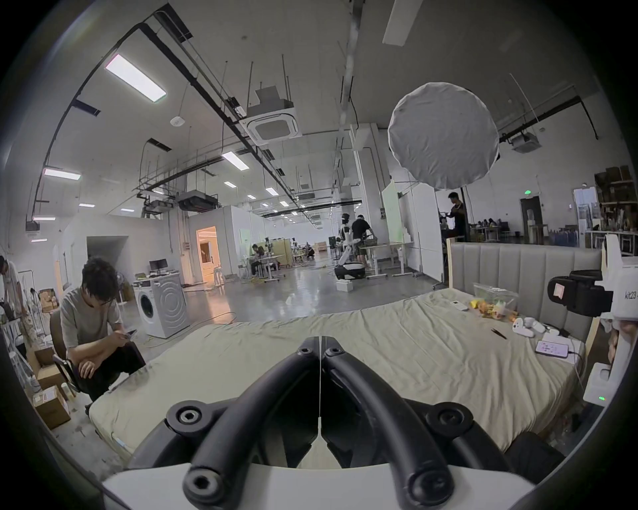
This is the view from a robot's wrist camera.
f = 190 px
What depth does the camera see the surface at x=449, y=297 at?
About 108.5 cm.
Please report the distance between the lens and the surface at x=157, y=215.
About 590.9 cm.
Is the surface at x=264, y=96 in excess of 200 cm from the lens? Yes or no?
Yes.
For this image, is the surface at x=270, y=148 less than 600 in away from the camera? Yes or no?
Yes.
